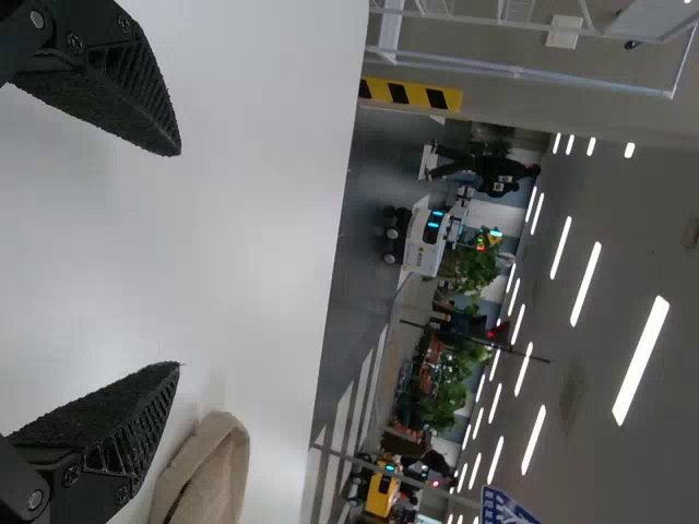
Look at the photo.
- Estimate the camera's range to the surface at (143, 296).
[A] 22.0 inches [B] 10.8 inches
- [B] 10.8 inches
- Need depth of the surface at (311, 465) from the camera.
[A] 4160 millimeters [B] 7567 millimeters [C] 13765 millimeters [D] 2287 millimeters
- [A] 4160 millimeters
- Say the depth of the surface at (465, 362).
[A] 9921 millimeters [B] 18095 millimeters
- [A] 9921 millimeters
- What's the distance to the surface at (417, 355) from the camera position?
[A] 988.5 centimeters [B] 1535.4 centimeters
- [A] 988.5 centimeters
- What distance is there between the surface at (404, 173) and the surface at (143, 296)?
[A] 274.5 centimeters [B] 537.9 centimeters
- [B] 537.9 centimeters
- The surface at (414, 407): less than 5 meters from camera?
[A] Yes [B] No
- [B] No
